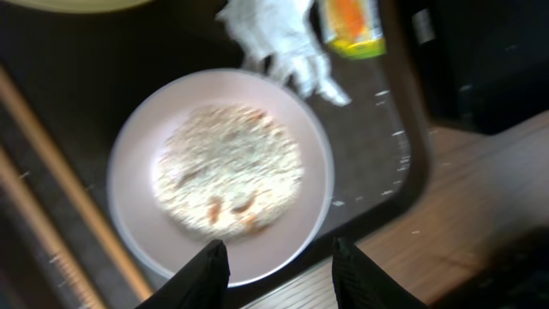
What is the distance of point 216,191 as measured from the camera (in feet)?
0.596

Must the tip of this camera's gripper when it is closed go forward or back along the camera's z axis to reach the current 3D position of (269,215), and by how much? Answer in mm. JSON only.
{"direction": "forward", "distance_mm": 95}

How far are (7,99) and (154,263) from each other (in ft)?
0.430

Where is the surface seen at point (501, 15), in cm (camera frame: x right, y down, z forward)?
(20.2, -12.6, 24.8)

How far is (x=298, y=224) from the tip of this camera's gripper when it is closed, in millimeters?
88

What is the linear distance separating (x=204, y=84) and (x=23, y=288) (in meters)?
0.162

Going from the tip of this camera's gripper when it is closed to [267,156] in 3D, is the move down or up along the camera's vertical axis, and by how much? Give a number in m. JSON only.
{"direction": "up", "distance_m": 0.033}

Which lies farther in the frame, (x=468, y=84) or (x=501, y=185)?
(x=501, y=185)

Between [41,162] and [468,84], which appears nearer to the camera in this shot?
[41,162]

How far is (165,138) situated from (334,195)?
0.131 m

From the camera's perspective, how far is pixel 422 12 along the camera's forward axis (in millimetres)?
200

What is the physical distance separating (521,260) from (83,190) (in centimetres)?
39.1

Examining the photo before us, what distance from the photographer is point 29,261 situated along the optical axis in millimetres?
170

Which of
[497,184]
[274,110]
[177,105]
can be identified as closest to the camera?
[177,105]

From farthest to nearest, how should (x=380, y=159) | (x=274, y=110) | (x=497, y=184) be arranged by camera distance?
(x=497, y=184), (x=380, y=159), (x=274, y=110)

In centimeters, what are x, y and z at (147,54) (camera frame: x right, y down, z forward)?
(-8.3, -6.5, 17.9)

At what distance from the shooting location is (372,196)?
22.9cm

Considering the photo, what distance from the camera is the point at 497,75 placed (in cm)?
25.2

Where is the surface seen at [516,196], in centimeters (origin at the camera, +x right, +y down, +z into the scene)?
(23.8, 4.1, 27.3)

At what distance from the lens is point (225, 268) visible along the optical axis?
0.313ft

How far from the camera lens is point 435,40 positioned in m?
0.200

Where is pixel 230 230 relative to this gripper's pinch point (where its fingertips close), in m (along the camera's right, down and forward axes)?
(-0.030, 0.017, 0.091)

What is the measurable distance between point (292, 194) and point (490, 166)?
20.6 centimetres

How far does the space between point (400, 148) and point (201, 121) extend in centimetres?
16.2

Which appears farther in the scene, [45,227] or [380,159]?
[380,159]

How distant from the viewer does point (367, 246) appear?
0.235 m

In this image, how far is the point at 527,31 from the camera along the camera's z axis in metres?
0.257
